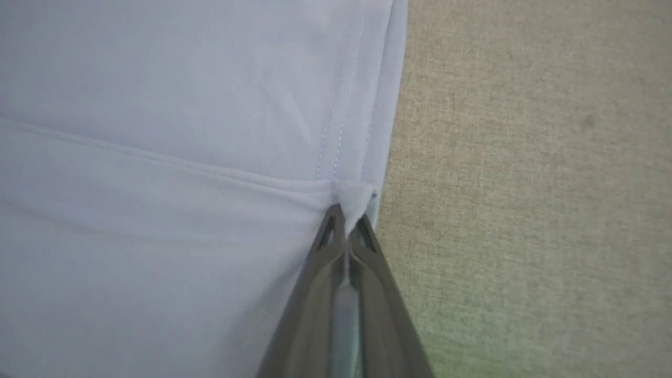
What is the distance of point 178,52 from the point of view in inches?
4.63

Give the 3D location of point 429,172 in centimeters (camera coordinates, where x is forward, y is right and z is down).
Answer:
(9.8, 3.6, -0.6)

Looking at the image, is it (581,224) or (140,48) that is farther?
(140,48)

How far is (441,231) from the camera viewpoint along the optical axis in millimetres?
93

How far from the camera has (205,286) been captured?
0.305 feet

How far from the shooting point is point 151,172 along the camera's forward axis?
0.336ft

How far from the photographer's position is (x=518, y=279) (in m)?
0.09

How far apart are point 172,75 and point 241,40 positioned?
35 mm

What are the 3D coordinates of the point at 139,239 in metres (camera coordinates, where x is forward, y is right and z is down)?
(0.097, -0.075, 0.020)

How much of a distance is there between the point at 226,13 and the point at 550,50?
15.1 cm

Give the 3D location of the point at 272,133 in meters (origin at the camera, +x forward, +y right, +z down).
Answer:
(0.107, -0.026, -0.023)

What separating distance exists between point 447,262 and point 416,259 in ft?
0.04

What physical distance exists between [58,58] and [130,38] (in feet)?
0.12

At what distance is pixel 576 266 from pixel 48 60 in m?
0.25

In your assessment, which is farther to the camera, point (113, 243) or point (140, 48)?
point (140, 48)

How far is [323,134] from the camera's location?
0.11m

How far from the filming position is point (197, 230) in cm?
9.7

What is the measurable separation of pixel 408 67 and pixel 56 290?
166 millimetres

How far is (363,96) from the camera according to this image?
10.8 centimetres

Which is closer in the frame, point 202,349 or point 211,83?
point 202,349

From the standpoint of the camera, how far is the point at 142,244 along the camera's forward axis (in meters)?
0.10
